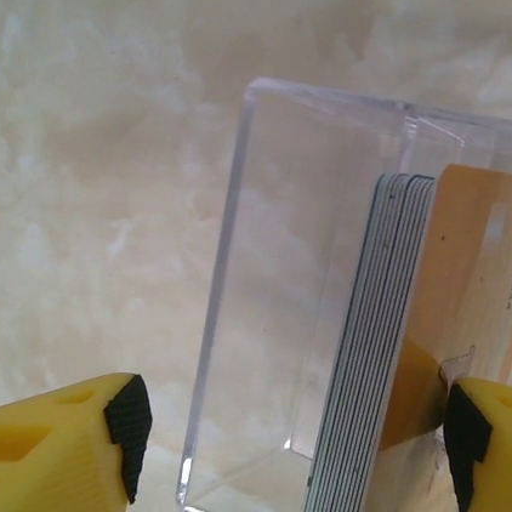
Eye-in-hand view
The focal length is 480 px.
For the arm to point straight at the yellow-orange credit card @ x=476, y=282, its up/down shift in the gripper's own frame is 2 cm up.
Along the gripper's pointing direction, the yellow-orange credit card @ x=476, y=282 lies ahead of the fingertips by 1 cm.
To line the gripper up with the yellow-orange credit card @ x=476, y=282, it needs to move 4 cm right.
